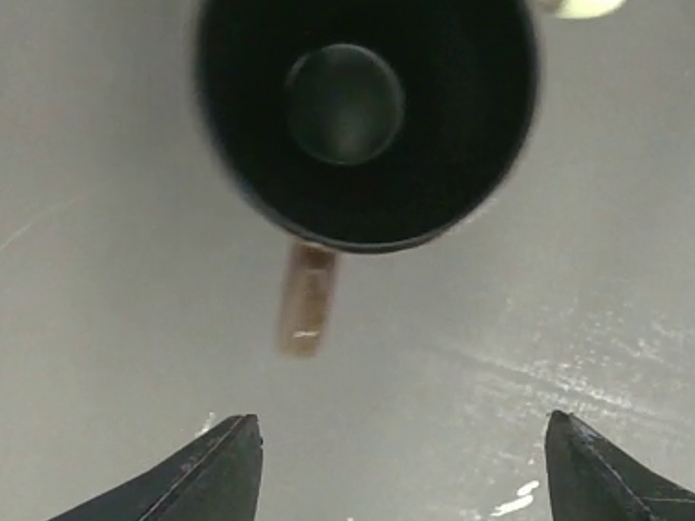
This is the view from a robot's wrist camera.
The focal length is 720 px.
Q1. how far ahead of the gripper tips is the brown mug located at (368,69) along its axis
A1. Approx. 11.2 cm.

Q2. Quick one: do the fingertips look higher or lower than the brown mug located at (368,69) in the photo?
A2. Lower.

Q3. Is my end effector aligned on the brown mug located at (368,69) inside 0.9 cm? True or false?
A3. False

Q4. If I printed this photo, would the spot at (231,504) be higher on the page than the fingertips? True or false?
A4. False.

